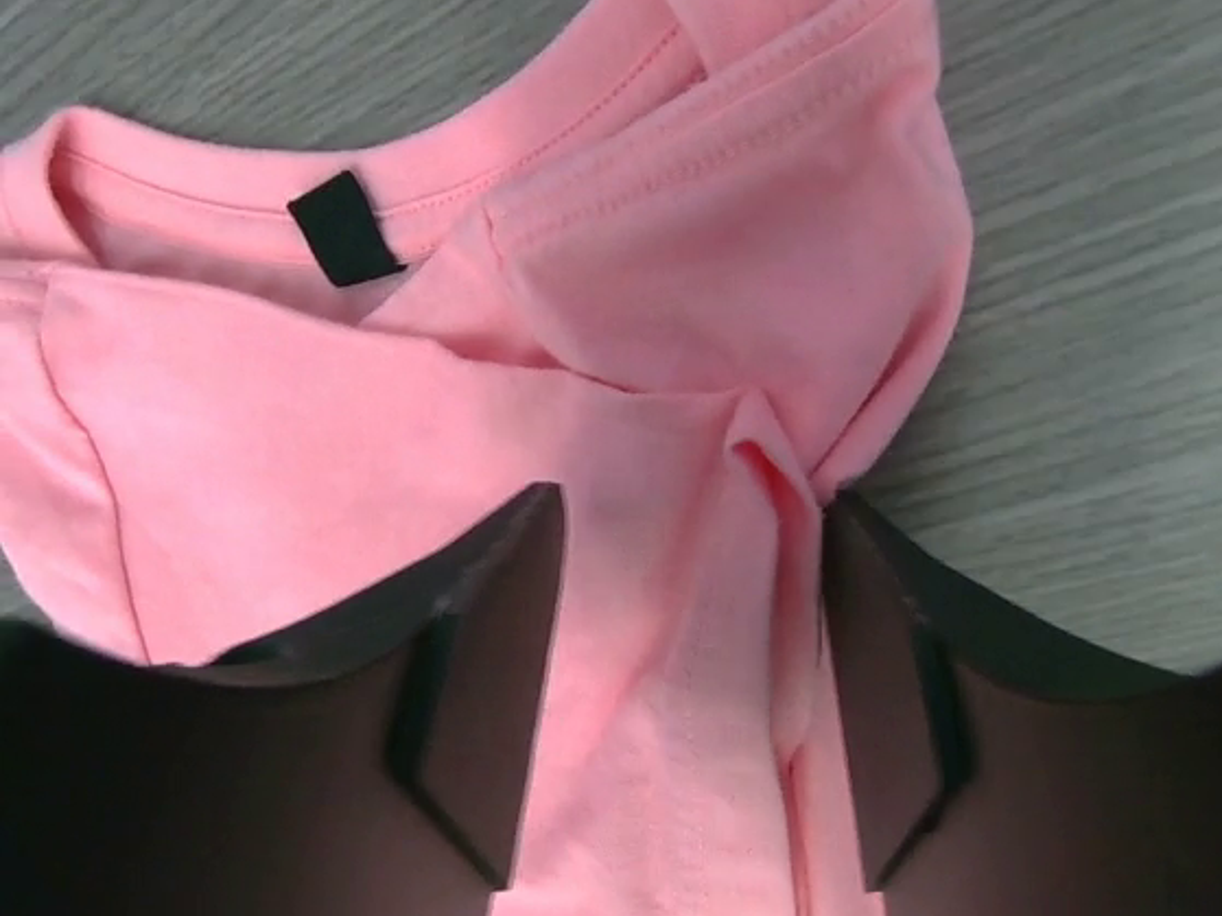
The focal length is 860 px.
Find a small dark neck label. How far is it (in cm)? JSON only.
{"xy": [337, 221], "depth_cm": 16.4}
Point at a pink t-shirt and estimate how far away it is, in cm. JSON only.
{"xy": [687, 248], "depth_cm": 14.2}
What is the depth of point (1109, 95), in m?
0.127
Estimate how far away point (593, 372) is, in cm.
15.3
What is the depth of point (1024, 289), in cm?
13.6
